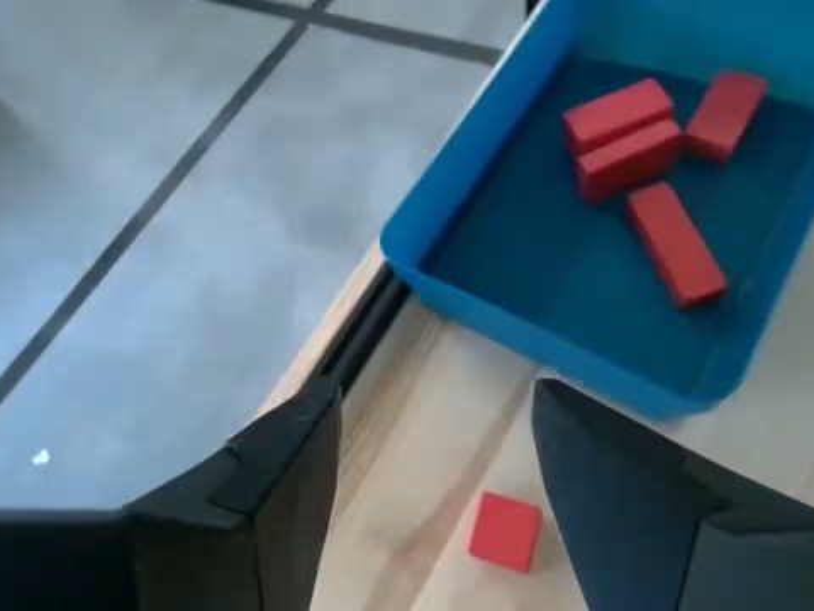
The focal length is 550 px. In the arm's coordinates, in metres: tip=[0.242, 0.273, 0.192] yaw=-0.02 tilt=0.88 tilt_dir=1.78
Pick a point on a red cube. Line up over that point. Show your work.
Red cube: at (507, 518)
Going straight down, the gripper lands at: (520, 524)
Error right in the image ≈ -0.006 m
Error up in the image ≈ 0.003 m
Image right, in the arm's axes = (cos(yaw), sin(yaw)) = (cos(-0.02), sin(-0.02)) = (1.000, -0.020)
Image up, in the arm's axes = (-sin(yaw), cos(yaw)) = (0.020, 1.000)
Move = error right × image right + error up × image up = -0.006 × (1.000, -0.020) + 0.003 × (0.020, 1.000) = (-0.006, 0.003) m
Goal = tip + move = (0.242, 0.273) + (-0.006, 0.003) = (0.236, 0.276) m
Length of the move = √((-0.006)² + 0.003²) = 0.007 m
Lined up already (within 0.02 m)? 0.007 < 0.02, so yes
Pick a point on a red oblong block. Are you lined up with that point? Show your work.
Red oblong block: at (689, 270)
Going straight down, the gripper lands at: (520, 524)
Error right in the image ≈ 0.104 m
Error up in the image ≈ 0.129 m
Image right, in the arm's axes = (cos(yaw), sin(yaw)) = (cos(-0.02), sin(-0.02)) = (1.000, -0.020)
Image up, in the arm's axes = (-sin(yaw), cos(yaw)) = (0.020, 1.000)
Move = error right × image right + error up × image up = 0.104 × (1.000, -0.020) + 0.129 × (0.020, 1.000) = (0.107, 0.127) m
Goal = tip + move = (0.242, 0.273) + (0.107, 0.127) = (0.349, 0.400) m
Length of the move = √(0.107² + 0.127²) = 0.166 m
Lined up (within 0.02 m)? 0.166 ≥ 0.02, so no
